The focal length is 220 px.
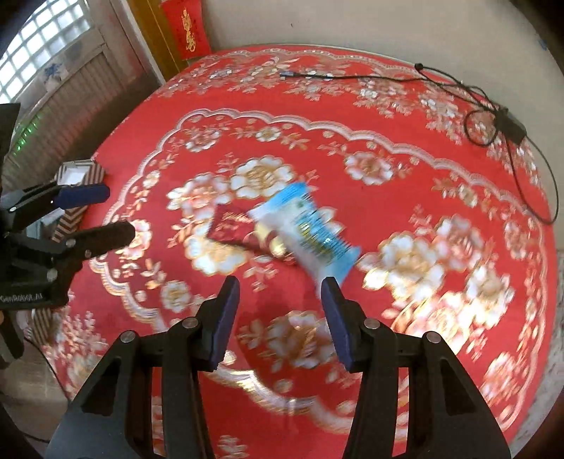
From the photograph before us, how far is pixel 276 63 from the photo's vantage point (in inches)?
12.89

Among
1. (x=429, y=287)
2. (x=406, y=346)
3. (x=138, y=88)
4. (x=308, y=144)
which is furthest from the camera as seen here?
(x=138, y=88)

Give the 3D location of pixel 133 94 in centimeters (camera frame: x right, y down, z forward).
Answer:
(-46.8, -43.8, 47.3)

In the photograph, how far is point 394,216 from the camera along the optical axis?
0.546ft

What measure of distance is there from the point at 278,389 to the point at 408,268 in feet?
0.436

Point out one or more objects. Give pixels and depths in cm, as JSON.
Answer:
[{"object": "blue packet", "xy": [309, 229], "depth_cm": 14.0}]

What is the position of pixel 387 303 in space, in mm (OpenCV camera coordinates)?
(79, 53, 139)

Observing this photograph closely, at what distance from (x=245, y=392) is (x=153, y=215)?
19.2 centimetres

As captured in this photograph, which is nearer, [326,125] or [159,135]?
[326,125]

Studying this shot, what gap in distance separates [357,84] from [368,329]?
0.332 meters

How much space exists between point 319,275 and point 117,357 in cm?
12.4

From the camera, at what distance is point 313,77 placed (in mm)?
281

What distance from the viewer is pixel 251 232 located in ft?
0.551

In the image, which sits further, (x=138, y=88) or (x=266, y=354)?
(x=138, y=88)

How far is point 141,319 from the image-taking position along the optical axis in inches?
6.26

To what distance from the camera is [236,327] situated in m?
0.149

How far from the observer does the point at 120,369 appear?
45 millimetres

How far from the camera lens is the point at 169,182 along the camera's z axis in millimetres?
222
